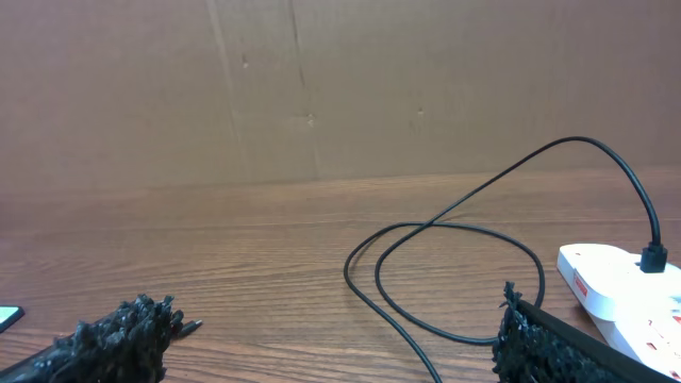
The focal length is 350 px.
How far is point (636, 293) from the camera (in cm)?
25.4
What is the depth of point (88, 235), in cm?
57.6
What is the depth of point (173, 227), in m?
0.563
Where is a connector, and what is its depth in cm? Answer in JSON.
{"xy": [653, 255], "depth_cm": 25.9}
